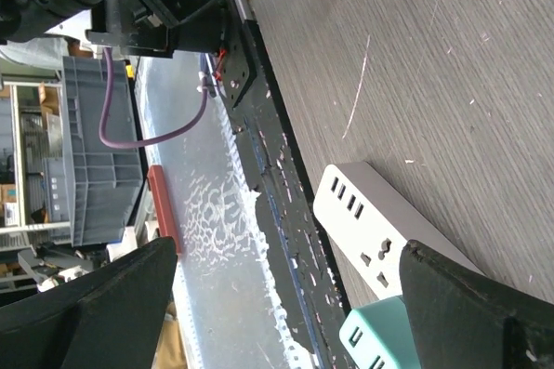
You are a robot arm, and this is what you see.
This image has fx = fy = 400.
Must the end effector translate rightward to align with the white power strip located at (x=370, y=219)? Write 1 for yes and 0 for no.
1
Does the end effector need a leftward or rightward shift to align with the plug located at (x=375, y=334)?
Right.
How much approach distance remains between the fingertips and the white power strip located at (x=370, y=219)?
About 74 mm.
